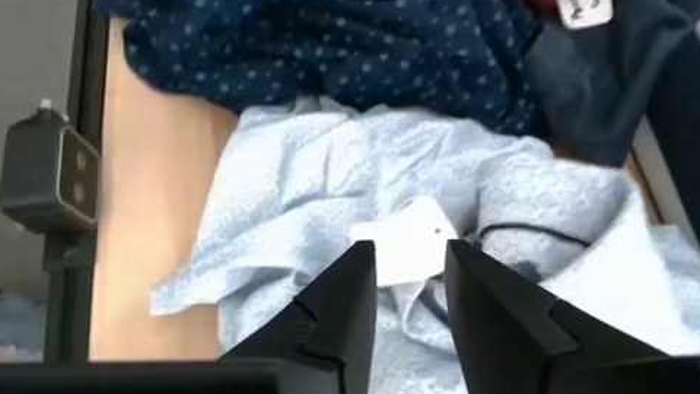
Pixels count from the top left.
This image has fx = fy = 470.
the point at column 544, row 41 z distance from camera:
31 cm
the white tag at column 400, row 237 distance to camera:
22 cm
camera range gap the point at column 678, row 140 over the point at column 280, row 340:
24 cm
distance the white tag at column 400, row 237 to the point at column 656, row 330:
11 cm
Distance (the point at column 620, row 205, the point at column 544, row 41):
16 cm
